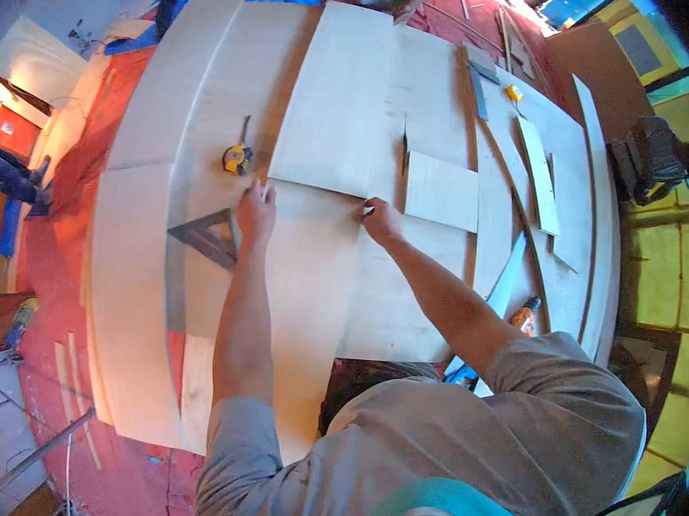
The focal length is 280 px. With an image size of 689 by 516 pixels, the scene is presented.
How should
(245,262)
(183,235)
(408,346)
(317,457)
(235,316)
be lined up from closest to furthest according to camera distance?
(317,457) → (235,316) → (245,262) → (183,235) → (408,346)

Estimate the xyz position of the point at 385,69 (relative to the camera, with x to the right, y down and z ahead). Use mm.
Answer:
(145, -609, 738)

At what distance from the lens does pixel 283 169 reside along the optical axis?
0.64 meters

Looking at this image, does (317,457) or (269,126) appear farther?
(269,126)

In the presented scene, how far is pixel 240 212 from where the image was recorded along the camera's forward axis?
21.84 inches

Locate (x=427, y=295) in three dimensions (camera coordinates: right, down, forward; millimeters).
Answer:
(150, 66, 482)

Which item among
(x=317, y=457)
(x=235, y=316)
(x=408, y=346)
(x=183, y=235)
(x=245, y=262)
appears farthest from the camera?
(x=408, y=346)

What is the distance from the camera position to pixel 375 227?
0.62 meters

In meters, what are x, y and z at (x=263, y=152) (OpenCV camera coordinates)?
(-0.200, -0.269, 0.645)

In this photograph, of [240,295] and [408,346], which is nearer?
[240,295]

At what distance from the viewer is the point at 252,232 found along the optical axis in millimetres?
524

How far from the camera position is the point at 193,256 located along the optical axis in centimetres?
62.8

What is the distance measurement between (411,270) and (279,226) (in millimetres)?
331

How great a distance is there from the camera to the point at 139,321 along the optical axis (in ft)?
3.04

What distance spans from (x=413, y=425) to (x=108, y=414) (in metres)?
0.86

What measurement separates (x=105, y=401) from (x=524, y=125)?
1.75 meters

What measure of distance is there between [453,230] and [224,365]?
672 mm

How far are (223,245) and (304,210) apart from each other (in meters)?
0.22

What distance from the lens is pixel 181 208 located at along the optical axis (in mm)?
615

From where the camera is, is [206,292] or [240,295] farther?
[206,292]

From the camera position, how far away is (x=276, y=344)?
68.1cm

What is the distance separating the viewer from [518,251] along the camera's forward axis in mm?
794

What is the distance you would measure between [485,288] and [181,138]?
3.228 ft
